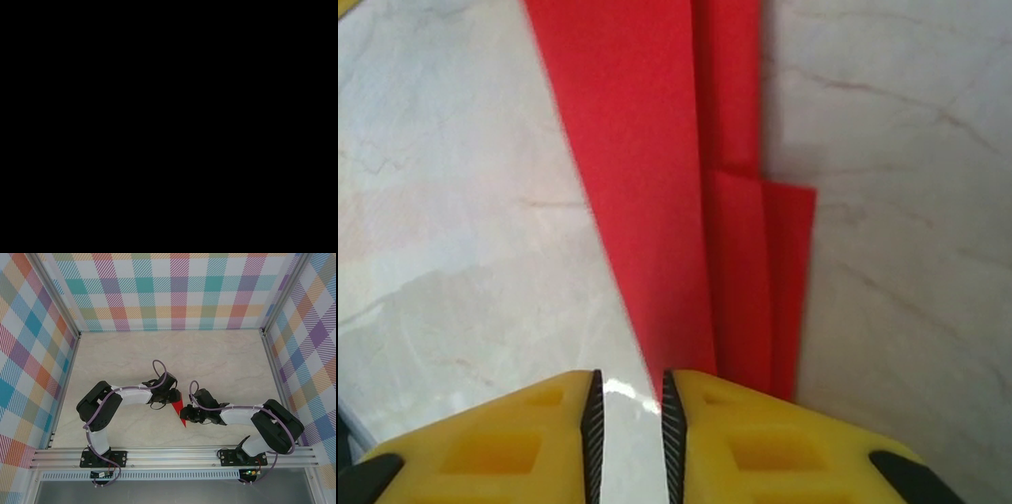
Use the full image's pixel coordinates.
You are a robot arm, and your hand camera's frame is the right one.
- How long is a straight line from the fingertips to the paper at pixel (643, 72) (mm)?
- About 56 mm straight-line.
